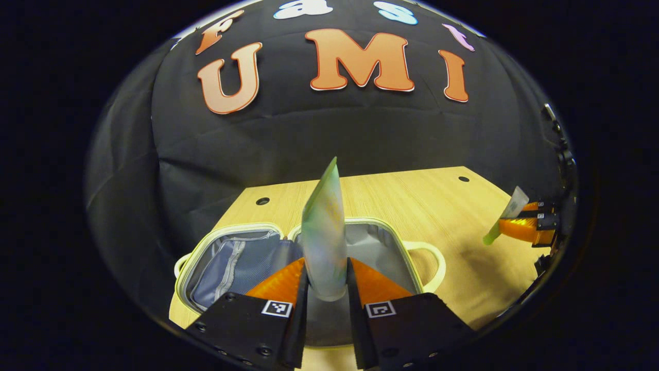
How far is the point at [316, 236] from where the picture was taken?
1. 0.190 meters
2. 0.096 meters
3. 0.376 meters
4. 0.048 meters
2. 0.096 meters
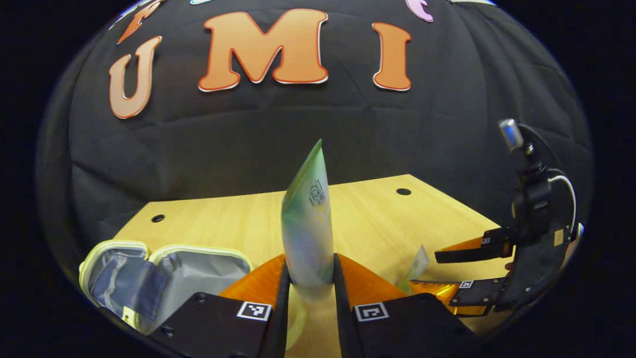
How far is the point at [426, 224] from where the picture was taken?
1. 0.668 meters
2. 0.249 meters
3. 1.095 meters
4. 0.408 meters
4. 0.408 meters
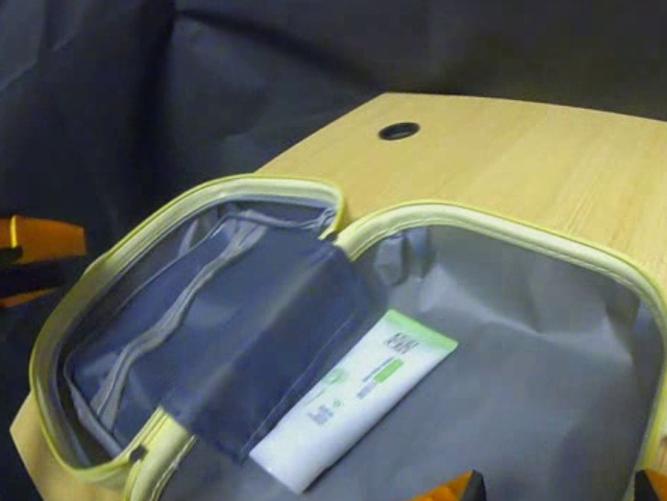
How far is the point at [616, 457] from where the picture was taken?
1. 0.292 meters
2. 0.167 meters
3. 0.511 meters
2. 0.167 meters
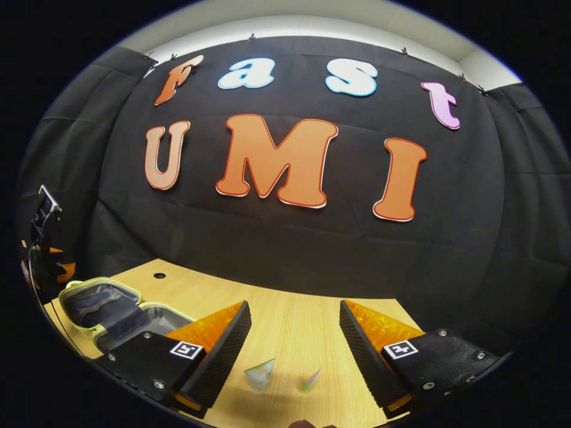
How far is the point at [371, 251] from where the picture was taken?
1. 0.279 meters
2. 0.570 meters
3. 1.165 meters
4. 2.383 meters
2. 0.570 meters
